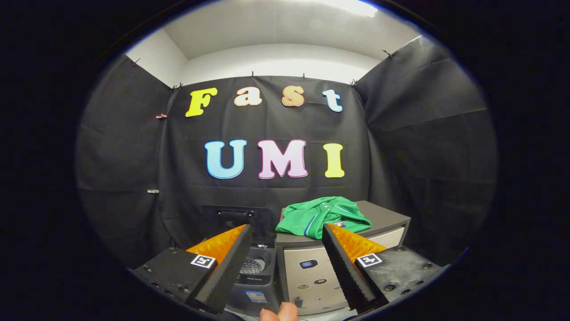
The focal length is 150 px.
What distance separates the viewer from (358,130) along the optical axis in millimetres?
1088

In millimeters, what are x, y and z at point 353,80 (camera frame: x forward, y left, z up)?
(1160, -676, 1028)

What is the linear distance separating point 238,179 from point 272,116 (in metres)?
0.60

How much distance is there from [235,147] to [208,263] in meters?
1.01

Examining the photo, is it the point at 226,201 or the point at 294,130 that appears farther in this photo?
the point at 294,130

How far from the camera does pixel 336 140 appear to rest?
1.09 m

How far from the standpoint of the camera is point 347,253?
0.08 meters

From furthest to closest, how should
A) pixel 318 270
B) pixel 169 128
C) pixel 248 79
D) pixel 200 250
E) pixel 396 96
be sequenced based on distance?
1. pixel 248 79
2. pixel 169 128
3. pixel 396 96
4. pixel 318 270
5. pixel 200 250

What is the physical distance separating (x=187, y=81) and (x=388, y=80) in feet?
6.44

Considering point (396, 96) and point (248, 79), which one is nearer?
point (396, 96)

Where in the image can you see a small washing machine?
(254, 269)

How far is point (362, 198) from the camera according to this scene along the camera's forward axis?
3.389ft

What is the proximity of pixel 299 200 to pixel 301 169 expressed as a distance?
0.25 metres

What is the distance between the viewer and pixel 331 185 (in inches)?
40.98

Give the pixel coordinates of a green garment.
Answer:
(321, 216)

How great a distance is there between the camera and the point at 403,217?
312 mm

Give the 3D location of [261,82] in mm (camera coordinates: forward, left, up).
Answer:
(1090, 245, 871)

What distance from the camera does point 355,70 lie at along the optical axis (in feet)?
3.97

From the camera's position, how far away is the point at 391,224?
28.9 centimetres
